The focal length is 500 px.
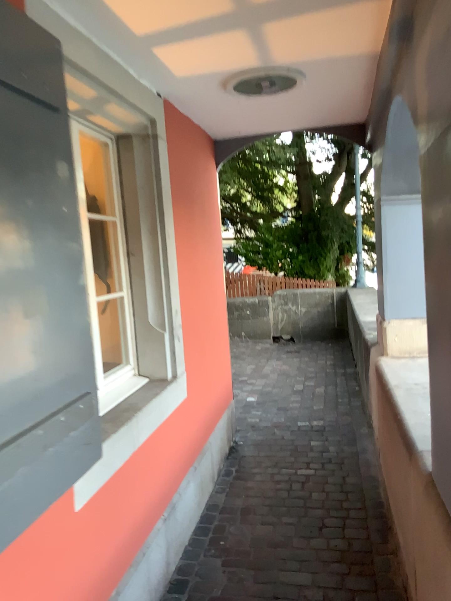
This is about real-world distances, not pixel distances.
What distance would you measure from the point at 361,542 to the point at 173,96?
7.70 ft

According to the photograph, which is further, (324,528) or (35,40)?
(324,528)

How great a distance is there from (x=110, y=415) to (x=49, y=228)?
2.63ft

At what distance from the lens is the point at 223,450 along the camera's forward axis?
3346 millimetres

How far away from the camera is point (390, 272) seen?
3129 mm

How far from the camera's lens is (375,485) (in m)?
2.78

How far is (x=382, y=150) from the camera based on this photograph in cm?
282

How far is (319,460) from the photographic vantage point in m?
3.15

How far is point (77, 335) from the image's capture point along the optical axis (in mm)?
1444

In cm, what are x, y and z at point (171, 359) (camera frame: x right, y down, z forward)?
(-26, 32, 242)

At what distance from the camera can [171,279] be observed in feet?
7.99

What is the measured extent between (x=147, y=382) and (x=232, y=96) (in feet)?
5.06

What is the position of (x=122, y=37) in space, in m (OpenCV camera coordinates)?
(-0.37, -0.94, 1.82)

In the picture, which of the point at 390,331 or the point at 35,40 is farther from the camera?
the point at 390,331

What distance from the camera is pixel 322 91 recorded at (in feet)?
8.81

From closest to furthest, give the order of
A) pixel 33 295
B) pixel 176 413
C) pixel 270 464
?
pixel 33 295 → pixel 176 413 → pixel 270 464

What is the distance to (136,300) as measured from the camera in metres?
2.40

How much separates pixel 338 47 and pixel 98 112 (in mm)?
1009

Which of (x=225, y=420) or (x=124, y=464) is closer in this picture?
(x=124, y=464)

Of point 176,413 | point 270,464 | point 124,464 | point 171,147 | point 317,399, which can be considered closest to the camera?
point 124,464

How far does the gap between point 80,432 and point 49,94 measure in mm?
932

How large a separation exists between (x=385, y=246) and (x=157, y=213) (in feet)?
5.03

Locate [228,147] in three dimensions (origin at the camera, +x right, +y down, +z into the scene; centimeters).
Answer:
(2, -107, 366)
